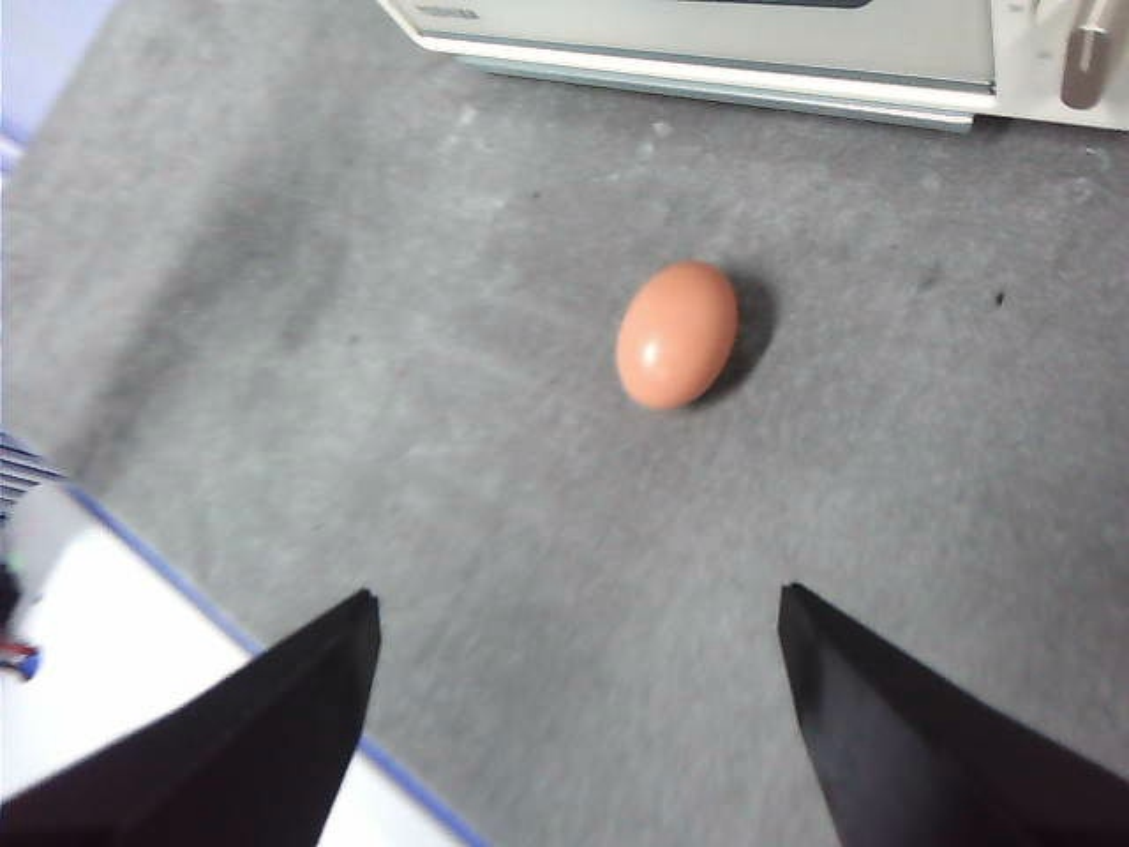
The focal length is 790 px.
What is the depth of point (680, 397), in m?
0.295
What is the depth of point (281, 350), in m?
0.447
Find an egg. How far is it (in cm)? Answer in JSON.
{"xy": [676, 339], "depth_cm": 28.7}
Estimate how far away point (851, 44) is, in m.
0.276
